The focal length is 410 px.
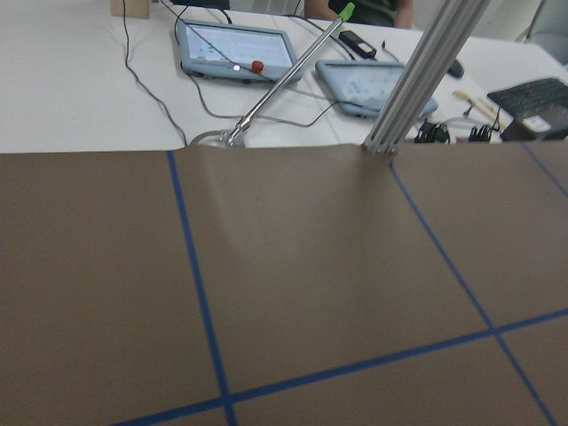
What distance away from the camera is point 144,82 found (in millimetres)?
808

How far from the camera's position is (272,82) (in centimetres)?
80.5

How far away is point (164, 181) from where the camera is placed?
1.806 ft

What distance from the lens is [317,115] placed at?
2.323 ft

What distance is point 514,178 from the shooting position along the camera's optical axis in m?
0.650

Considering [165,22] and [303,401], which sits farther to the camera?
[165,22]

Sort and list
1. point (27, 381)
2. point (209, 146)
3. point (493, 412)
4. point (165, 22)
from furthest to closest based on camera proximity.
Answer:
point (165, 22), point (209, 146), point (493, 412), point (27, 381)

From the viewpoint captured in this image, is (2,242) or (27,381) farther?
(2,242)

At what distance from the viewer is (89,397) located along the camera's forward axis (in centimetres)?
40.1

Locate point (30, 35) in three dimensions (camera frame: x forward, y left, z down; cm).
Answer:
(82.4, 51.0, -36.1)

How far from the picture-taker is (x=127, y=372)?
41.8 cm

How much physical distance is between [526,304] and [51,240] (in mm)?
591

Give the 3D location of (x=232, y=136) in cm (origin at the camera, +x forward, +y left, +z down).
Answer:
(61.0, 7.7, -11.7)

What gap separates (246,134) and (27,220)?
32.2 cm

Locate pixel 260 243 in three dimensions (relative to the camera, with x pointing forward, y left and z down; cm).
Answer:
(52.1, 3.0, 3.6)

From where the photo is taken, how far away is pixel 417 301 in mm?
509

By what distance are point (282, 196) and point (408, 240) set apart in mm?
180

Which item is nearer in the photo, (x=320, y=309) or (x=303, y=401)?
(x=303, y=401)

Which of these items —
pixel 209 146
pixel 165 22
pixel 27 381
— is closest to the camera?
pixel 27 381

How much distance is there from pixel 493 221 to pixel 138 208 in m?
0.492

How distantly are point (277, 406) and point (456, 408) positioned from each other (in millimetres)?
196

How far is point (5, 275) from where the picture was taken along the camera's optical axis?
0.453 metres

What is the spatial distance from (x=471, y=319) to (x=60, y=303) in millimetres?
476
